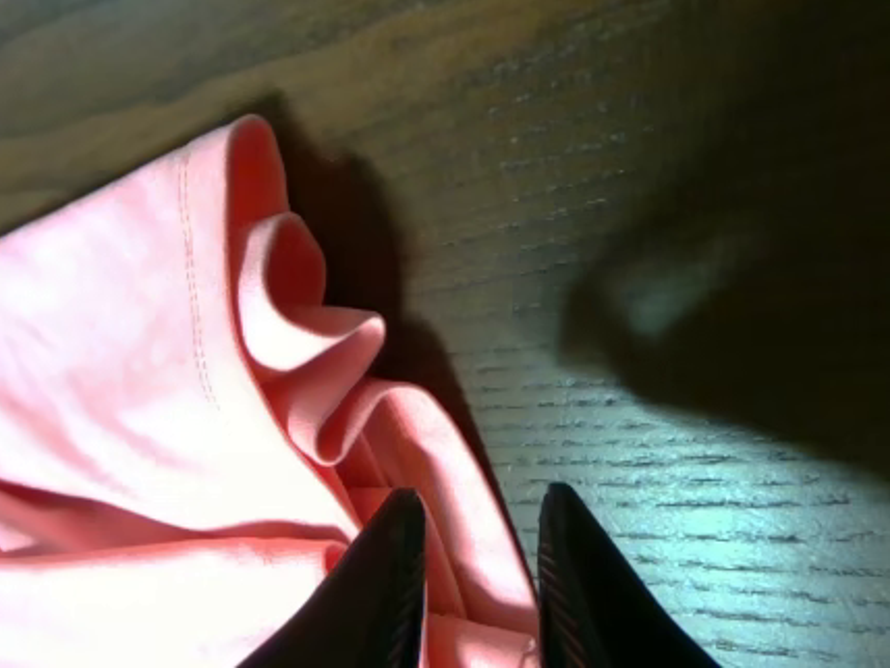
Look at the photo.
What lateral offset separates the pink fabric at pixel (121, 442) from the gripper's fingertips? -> 8.5 centimeters left
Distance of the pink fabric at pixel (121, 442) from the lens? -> 15.7 centimeters
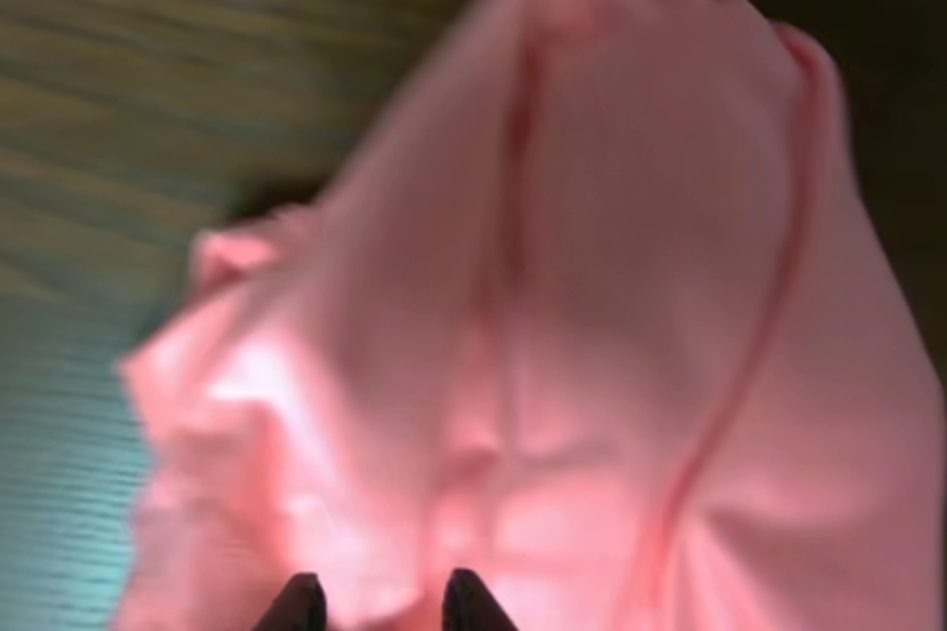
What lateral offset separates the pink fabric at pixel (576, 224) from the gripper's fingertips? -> 4.2 centimeters right
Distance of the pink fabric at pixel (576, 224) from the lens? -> 15.1 centimeters
